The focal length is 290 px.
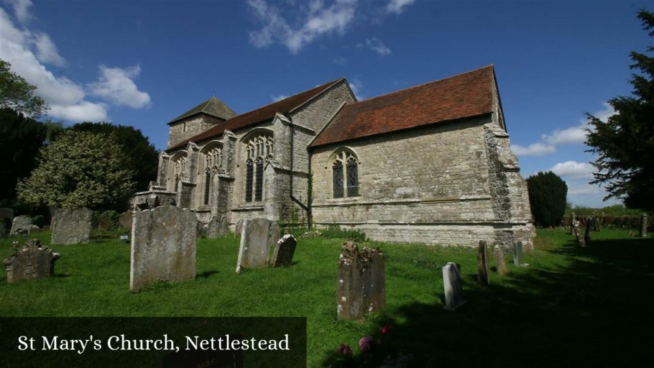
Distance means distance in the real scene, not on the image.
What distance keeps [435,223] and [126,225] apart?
1795 cm

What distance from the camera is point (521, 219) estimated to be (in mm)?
11094

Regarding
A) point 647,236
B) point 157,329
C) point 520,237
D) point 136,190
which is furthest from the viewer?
point 136,190

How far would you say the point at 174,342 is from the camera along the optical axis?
12.5 feet

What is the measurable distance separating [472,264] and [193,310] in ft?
26.2

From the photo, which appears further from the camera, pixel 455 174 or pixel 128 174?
pixel 128 174

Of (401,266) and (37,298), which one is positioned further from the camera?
(401,266)

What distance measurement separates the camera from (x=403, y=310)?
5133mm

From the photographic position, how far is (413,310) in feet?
16.9

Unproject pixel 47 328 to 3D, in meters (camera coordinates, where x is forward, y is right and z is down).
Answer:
(4.06, -3.86, 1.99)

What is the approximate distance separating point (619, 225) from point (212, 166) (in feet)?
105

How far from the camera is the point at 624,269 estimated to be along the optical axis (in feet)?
27.8

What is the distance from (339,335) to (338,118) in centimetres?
1694

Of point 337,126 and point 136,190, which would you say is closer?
point 337,126

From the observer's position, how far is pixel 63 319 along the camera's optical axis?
4.32m

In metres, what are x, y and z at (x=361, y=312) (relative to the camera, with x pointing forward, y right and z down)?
(4.78, 0.57, 2.08)

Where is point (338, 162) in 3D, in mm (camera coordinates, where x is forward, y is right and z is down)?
(16797, 639, -1224)

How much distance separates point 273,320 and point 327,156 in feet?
43.1

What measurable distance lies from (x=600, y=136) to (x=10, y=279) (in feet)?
81.7

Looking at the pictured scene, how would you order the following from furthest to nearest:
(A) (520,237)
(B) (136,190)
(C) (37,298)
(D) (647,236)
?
(B) (136,190) → (D) (647,236) → (A) (520,237) → (C) (37,298)

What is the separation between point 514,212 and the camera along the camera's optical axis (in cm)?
1116

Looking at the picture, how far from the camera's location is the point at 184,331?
410 cm

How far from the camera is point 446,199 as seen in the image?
42.1 ft
